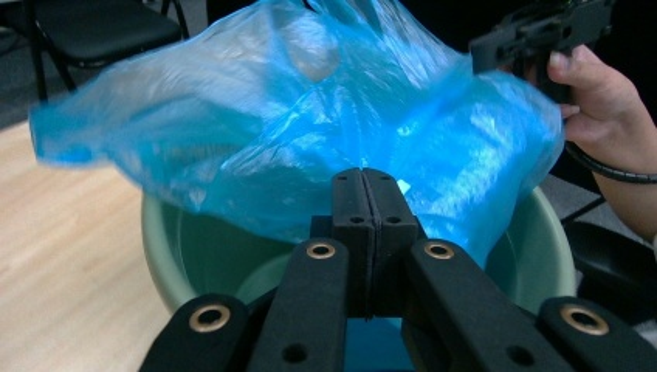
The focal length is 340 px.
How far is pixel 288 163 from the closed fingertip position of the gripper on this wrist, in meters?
0.042

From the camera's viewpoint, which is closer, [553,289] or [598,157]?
[553,289]

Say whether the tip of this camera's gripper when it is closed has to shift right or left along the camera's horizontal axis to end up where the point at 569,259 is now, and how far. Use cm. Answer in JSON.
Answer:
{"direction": "right", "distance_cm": 11.1}

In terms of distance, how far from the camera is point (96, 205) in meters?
0.373

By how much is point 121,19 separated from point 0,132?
80.5cm

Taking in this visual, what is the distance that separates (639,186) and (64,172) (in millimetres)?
635

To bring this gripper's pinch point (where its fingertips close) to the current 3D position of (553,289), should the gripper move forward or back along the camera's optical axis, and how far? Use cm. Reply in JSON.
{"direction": "forward", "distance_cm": 4.7}

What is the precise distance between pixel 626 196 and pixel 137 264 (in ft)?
1.696

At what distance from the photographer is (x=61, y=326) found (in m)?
0.285

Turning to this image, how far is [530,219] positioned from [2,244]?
0.456 metres

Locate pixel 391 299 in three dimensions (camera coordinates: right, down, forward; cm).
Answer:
(1.6, 2.8, 8.4)

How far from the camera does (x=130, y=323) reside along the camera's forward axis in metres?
0.295

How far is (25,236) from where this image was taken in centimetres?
33.5

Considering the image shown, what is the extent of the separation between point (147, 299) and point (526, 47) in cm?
38.7

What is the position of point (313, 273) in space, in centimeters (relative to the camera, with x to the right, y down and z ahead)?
(-0.3, 1.7, 6.5)

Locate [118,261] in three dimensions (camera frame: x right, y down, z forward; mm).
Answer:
(-210, 75, 333)

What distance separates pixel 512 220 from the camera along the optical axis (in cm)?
20.5

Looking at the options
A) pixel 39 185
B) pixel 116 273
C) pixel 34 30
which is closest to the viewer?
pixel 116 273

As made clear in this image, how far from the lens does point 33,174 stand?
0.389 m

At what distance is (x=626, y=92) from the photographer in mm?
281

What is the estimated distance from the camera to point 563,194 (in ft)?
4.322

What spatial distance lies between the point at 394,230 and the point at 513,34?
244 millimetres

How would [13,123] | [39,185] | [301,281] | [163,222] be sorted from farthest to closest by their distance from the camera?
[13,123] → [39,185] → [163,222] → [301,281]

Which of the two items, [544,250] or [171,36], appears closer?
[544,250]

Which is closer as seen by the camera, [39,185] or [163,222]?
[163,222]

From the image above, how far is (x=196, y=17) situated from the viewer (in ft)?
5.685

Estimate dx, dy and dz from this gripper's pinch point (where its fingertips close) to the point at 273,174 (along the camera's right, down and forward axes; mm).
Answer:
(-33, -13, 29)
